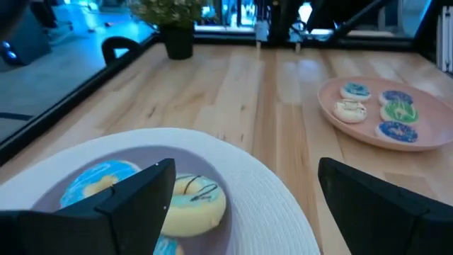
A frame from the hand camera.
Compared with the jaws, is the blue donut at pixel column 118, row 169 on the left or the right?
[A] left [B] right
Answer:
[A] left
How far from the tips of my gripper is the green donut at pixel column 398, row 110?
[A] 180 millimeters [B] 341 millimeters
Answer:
[B] 341 millimeters
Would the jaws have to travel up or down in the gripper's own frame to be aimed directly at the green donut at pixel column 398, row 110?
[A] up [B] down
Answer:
[B] down
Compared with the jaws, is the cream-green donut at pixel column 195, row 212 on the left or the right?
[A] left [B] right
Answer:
[A] left
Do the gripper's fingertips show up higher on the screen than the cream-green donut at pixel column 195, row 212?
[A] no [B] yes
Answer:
[B] yes
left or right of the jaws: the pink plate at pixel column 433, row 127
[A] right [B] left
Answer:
[A] right
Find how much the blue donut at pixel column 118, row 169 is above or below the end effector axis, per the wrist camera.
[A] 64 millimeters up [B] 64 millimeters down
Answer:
[B] 64 millimeters down
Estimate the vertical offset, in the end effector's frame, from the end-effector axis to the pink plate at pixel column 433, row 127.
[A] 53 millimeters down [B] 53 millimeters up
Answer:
[A] 53 millimeters down
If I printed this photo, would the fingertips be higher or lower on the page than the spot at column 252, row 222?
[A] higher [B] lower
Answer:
[A] higher
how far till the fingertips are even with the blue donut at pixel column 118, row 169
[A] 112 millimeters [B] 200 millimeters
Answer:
[A] 112 millimeters
